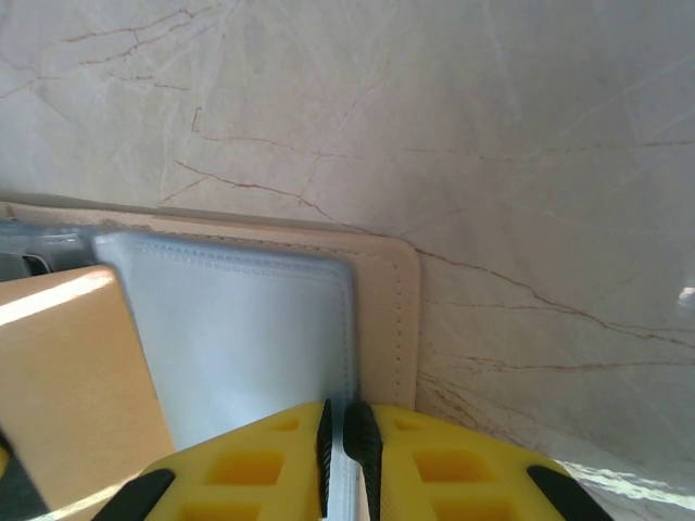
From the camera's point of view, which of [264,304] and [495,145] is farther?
[264,304]

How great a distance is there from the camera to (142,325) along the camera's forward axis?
10.6 cm

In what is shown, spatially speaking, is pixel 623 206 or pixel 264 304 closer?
pixel 623 206

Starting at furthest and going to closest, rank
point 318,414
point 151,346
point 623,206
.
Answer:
1. point 151,346
2. point 318,414
3. point 623,206

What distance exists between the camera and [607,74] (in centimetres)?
5.5

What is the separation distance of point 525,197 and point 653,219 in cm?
1.7

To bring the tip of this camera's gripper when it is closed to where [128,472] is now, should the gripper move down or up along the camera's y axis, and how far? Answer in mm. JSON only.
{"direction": "down", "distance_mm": 25}

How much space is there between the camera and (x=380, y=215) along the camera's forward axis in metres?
0.07

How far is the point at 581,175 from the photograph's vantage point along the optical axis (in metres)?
0.06

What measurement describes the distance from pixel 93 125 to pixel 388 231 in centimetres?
6.7

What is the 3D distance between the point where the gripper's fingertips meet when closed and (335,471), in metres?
0.02

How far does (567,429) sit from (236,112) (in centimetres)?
8.4

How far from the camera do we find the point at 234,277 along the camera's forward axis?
0.09 meters

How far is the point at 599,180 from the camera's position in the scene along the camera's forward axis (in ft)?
0.20

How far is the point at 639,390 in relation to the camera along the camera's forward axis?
7.1cm

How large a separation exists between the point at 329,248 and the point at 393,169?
1.9cm

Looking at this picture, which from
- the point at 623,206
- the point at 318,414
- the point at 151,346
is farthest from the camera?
the point at 151,346

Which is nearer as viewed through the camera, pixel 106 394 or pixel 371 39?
pixel 371 39

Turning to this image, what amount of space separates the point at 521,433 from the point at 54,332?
4.11 inches

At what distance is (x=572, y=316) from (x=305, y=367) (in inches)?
2.05

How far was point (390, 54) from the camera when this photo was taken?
0.06m

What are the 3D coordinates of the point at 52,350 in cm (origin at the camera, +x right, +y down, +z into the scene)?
(-6.8, 2.1, 9.9)

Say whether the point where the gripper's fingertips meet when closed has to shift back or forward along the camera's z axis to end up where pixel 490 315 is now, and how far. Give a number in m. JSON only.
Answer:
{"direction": "back", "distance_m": 0.018}

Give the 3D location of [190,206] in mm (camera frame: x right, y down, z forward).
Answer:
(-32, -12, 89)

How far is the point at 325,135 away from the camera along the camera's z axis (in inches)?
2.85

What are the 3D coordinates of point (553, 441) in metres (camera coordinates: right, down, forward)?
(0.040, 0.034, 0.081)

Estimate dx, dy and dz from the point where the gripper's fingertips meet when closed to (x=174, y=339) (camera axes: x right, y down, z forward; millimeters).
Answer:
(-42, -16, 11)
